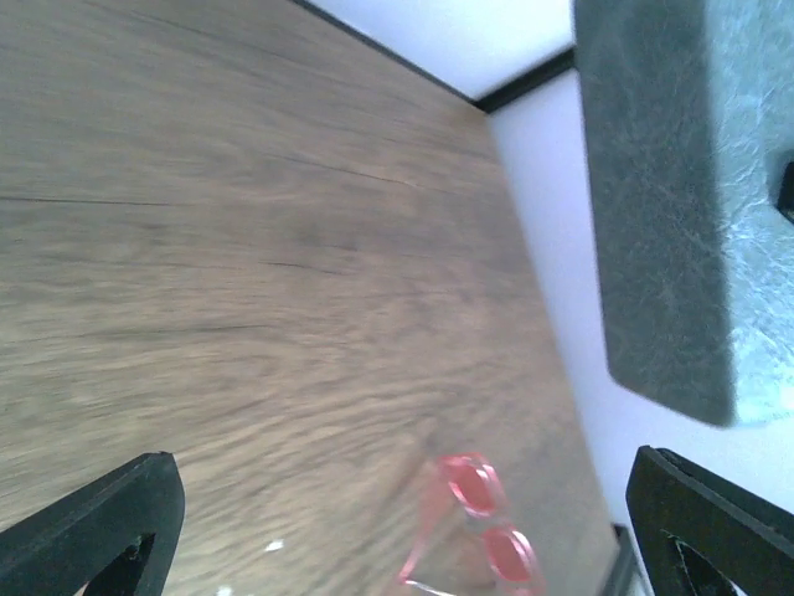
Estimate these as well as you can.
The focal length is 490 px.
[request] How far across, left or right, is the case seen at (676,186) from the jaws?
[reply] Best guess: 3.2 in right.
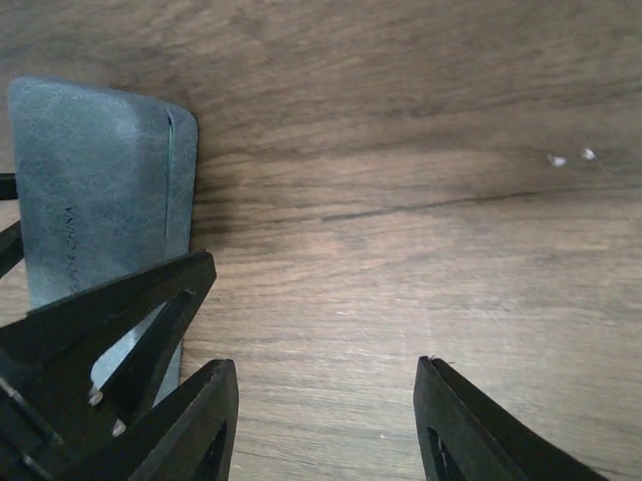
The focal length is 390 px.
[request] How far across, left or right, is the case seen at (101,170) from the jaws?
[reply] Best guess: 3.3 in left.
